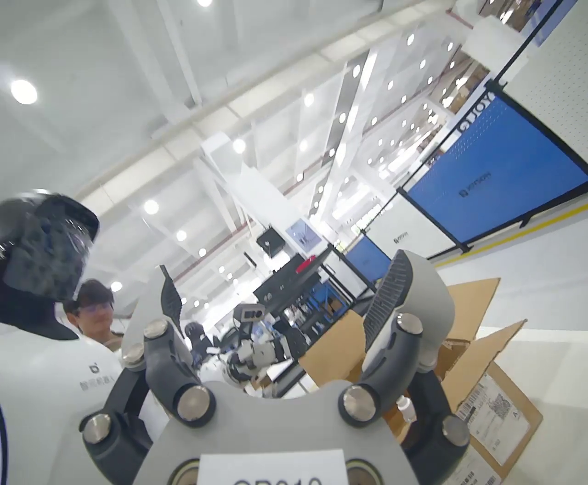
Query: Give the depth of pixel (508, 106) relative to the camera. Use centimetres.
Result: 163.4
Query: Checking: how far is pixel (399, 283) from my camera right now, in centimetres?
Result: 8.7
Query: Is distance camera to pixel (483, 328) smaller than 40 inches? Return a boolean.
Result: True
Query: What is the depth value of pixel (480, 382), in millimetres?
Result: 283
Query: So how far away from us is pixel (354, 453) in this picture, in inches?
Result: 2.0
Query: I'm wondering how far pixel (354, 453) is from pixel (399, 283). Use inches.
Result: 2.2
